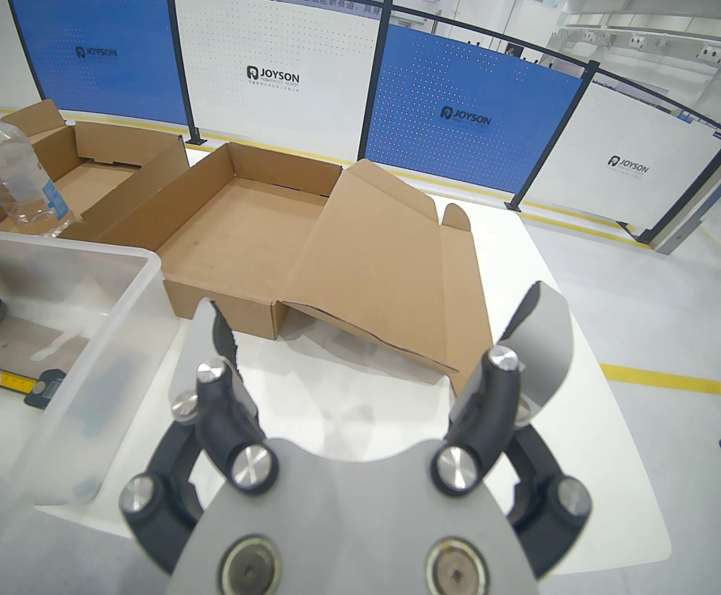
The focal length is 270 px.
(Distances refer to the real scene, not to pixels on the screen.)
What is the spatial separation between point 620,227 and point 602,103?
1337 millimetres

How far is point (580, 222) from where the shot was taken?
2.457 metres

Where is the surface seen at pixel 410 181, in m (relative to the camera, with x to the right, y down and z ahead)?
(0.461, -0.946, 2.408)

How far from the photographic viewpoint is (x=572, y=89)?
1.802 m

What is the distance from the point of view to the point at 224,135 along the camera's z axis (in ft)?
7.858

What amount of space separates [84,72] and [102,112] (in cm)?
34.3

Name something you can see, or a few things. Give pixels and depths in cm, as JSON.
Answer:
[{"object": "desk", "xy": [348, 405], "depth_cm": 27.0}, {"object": "box", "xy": [249, 236], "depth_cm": 40.8}, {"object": "bin", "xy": [111, 315], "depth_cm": 18.9}]

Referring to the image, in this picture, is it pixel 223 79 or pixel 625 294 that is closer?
pixel 625 294

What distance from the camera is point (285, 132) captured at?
2301mm

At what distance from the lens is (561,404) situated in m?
0.307

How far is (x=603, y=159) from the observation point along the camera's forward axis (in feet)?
6.851

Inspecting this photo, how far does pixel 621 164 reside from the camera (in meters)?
2.096

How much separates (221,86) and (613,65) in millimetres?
3410

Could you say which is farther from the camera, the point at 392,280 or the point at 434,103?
the point at 434,103

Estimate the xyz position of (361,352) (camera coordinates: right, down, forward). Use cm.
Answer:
(0.3, 7.7, 31.2)

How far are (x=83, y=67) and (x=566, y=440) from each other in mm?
3739

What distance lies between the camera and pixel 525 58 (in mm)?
1813

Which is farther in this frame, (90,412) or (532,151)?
(532,151)
